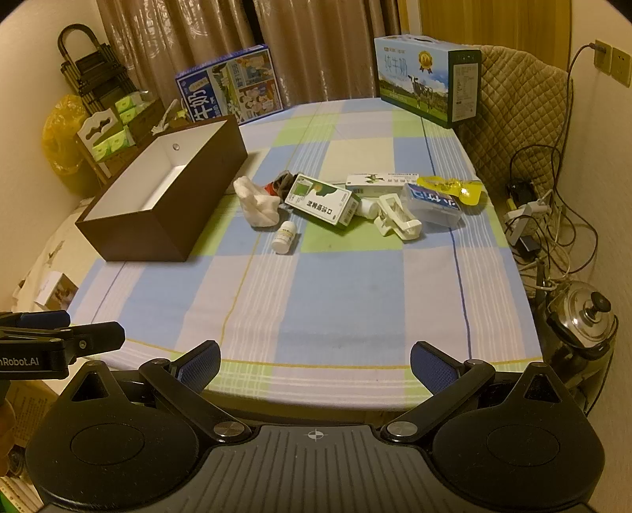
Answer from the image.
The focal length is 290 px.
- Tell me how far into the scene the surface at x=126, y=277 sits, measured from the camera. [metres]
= 0.472
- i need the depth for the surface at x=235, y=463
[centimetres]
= 4.6
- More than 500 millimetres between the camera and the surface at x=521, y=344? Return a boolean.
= False
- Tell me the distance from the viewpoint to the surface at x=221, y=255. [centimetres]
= 46.1
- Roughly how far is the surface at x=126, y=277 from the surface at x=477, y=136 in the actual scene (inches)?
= 38.1
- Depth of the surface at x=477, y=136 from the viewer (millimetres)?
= 720
